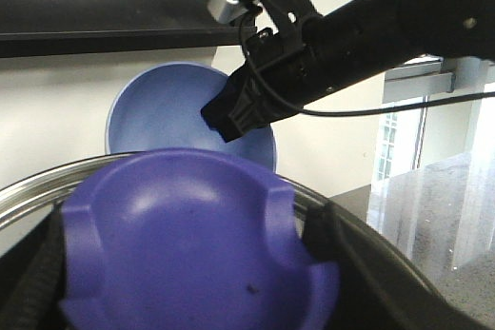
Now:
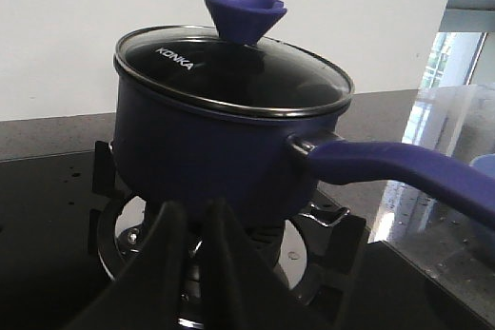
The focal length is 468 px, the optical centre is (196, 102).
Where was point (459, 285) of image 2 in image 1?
out of view
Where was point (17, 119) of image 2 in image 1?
out of view
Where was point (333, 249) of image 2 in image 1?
out of view
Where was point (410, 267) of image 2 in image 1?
out of view
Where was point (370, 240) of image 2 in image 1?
out of view
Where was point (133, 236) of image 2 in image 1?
out of view
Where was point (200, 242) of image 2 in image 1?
on the gripper
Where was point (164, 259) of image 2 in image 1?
on the gripper
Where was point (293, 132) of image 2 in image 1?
out of view
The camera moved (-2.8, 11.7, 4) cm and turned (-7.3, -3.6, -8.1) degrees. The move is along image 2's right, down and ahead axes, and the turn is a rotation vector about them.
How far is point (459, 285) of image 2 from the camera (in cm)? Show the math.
Match in image 1: out of view, so can't triangulate
Estimated depth ≈ 37.9 cm
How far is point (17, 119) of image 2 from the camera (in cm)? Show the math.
Match in image 1: out of view, so can't triangulate
Estimated depth ≈ 54.0 cm
